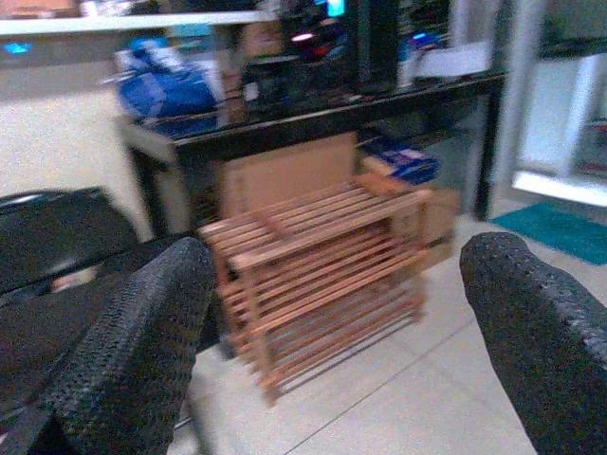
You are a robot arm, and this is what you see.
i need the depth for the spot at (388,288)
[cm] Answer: Approx. 128.4 centimetres.
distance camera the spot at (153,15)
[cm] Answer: Approx. 124.6 centimetres.
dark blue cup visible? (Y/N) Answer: N.
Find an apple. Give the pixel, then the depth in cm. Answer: No apple visible.
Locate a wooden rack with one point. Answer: (322,257)
